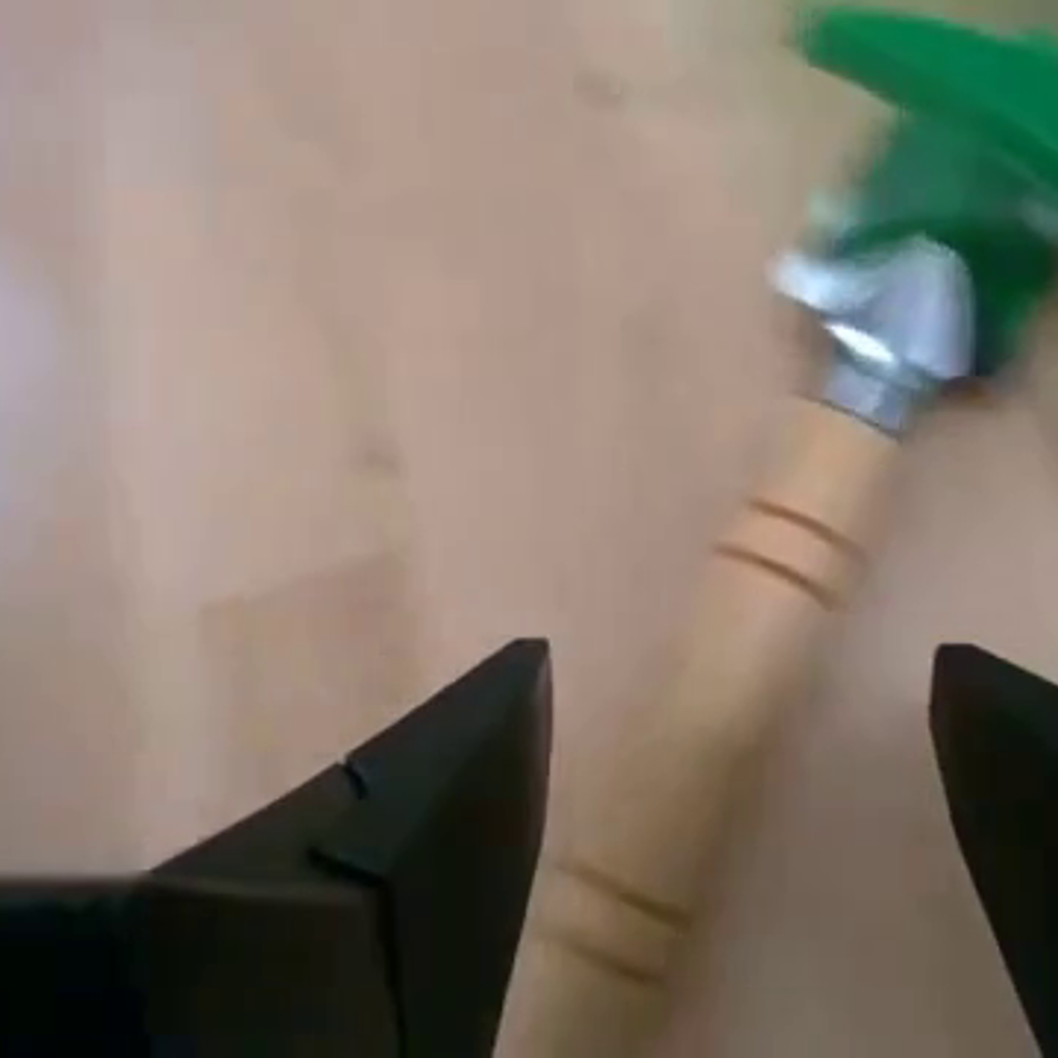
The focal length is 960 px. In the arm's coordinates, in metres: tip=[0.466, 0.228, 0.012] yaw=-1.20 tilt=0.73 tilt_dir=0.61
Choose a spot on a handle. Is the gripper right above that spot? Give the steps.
Handle: at (742, 630)
Spot straight below the gripper: (770, 713)
Gap right in the picture: about -0.003 m
Gap up in the picture: about 0.011 m
Picture right, in the arm's axes = (cos(yaw), sin(yaw)) = (cos(-1.20), sin(-1.20)) = (0.362, -0.932)
Picture up, in the arm's axes = (-sin(yaw), cos(yaw)) = (0.932, 0.362)
Move = gap right * picture right + gap up * picture up = -0.003 * (0.362, -0.932) + 0.011 * (0.932, 0.362) = (0.009, 0.007) m
New position = tip + move = (0.466, 0.228) + (0.009, 0.007) = (0.475, 0.235) m
Distance to move = sqrt(0.009^2 + 0.007^2) = 0.011 m
Lined up (within 0.02 m)? 0.011 < 0.02, so yes
